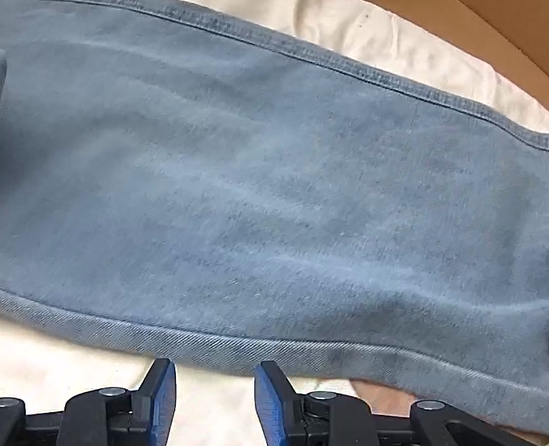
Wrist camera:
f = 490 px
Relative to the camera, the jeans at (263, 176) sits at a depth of 312 mm.
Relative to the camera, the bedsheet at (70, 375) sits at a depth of 245 mm.
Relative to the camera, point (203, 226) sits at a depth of 287 mm.
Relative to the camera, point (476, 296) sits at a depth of 266 mm.
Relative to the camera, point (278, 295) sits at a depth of 258 mm.
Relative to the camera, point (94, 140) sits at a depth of 315 mm.
